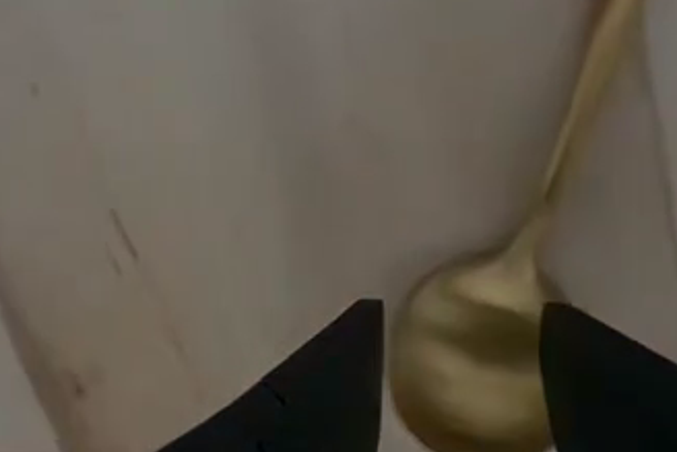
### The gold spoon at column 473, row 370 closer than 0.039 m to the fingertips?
Yes.

